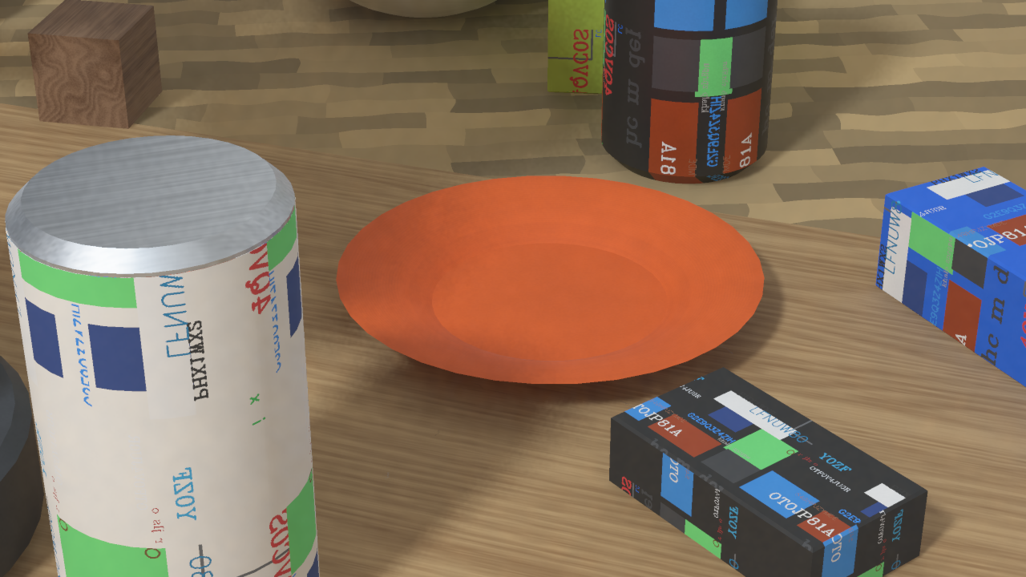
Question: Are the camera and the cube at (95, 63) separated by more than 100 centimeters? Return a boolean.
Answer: false

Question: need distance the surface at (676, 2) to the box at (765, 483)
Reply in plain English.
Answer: ~22.8 centimeters

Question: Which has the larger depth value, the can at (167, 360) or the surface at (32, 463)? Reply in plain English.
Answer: The farther one is the surface at (32, 463).

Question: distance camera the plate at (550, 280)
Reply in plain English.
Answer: It's 63.7 centimeters away.

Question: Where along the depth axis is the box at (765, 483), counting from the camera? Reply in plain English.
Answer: About 50.2 centimeters.

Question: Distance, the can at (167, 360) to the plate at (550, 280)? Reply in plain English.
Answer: Just about 23.7 centimeters.

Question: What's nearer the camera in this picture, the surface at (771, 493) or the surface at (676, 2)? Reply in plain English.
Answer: The nearer one is the surface at (771, 493).

